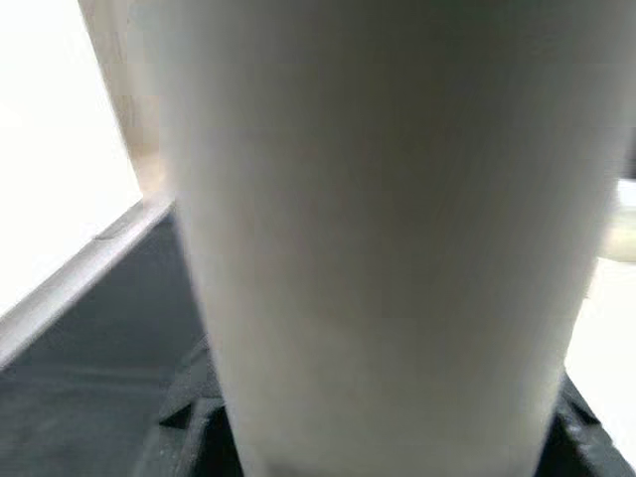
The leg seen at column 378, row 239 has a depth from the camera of 4.0 cm.
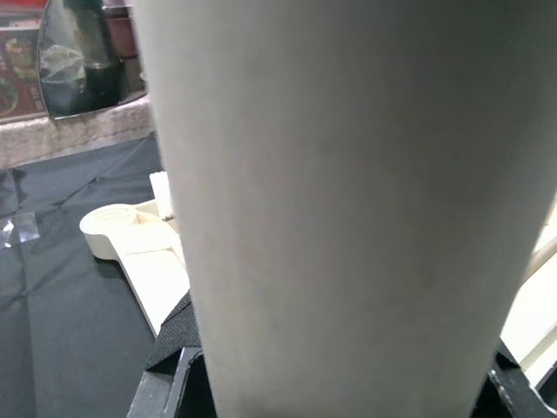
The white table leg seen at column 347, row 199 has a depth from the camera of 4.2 cm.
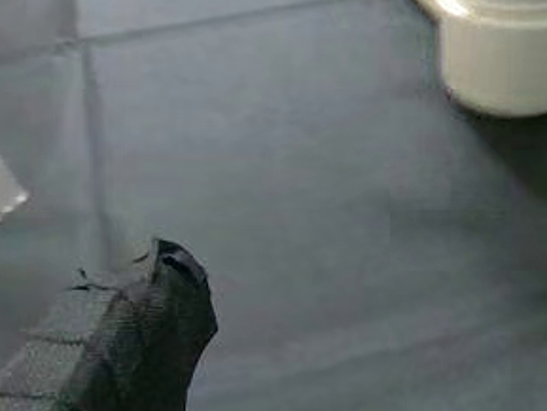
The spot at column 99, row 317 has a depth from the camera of 8.1 cm.
